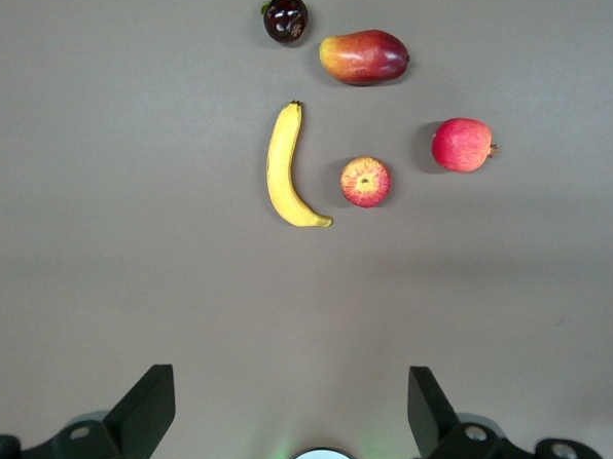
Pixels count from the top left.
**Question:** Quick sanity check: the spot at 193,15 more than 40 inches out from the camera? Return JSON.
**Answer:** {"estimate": false}

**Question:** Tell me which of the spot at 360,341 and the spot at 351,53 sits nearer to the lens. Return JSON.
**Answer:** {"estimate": "spot at 351,53"}

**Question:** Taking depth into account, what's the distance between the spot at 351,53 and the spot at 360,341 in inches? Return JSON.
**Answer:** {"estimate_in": 17.6}

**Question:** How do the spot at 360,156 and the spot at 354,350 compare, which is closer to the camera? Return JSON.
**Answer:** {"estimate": "spot at 360,156"}

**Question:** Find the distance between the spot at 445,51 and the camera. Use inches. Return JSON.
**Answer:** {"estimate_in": 22.3}

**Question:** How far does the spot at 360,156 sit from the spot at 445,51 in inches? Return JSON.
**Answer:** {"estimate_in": 7.7}

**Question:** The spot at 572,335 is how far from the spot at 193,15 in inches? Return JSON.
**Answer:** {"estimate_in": 30.5}

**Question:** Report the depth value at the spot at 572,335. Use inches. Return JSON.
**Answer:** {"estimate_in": 25.0}

